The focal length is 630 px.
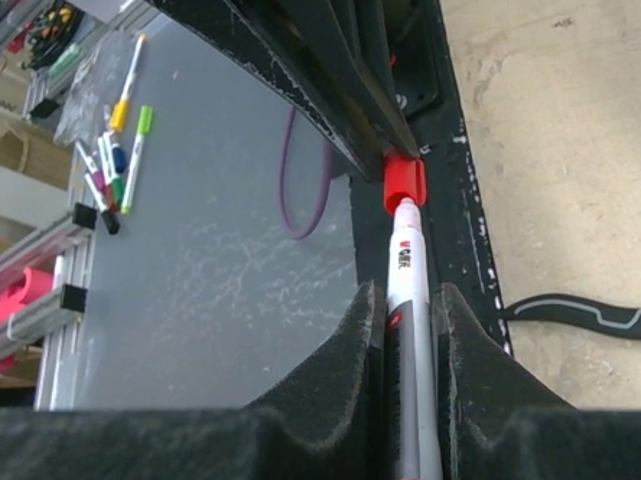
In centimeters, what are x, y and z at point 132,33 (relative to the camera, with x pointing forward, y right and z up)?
(90.1, -25.3, 28.4)

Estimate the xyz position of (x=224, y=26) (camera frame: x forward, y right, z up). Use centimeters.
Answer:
(20.1, -2.9, 6.7)

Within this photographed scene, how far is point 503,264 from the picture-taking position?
39.7 cm

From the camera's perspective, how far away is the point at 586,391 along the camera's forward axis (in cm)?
33.4

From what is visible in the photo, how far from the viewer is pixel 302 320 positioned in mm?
504

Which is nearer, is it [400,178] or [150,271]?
[400,178]

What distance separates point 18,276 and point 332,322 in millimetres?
588

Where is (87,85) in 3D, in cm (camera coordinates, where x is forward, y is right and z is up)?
(90.4, -31.1, 21.0)

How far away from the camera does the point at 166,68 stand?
2.708 feet

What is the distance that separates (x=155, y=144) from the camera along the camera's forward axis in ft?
2.56

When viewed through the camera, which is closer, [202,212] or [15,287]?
[202,212]

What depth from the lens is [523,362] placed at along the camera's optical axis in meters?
0.37

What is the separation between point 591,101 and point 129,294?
51.9cm

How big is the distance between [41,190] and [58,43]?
1528mm

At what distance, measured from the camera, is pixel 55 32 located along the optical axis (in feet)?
4.15

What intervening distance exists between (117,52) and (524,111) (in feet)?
2.07

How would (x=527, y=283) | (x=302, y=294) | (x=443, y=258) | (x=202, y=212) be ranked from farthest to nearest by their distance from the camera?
(x=202, y=212), (x=302, y=294), (x=443, y=258), (x=527, y=283)

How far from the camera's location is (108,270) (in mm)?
759

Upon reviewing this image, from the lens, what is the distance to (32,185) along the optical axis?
2.64 m

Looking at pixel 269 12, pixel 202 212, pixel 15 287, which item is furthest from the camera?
pixel 15 287

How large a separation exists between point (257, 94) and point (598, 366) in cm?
44.7

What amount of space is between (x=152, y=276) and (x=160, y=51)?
33.2cm

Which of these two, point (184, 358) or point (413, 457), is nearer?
point (413, 457)
